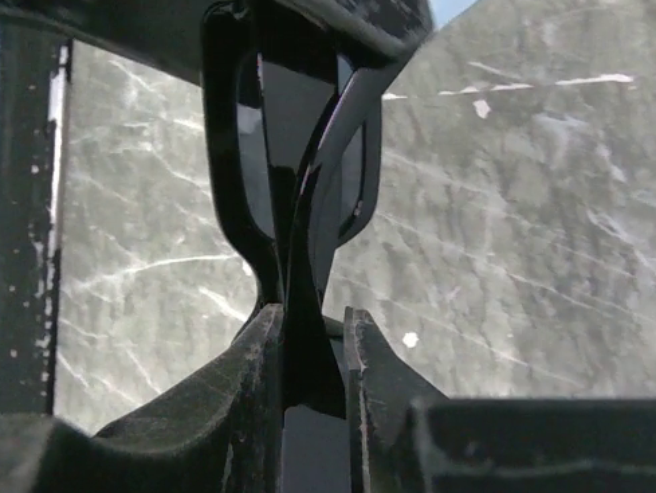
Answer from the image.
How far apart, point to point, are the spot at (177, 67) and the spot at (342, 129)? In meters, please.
About 0.075 meters.
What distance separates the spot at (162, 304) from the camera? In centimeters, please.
About 33.2 centimeters.
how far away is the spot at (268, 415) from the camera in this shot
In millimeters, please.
About 102 millimeters.
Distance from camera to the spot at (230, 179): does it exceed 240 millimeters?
Nope.
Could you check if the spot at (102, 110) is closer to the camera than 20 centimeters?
Nope.
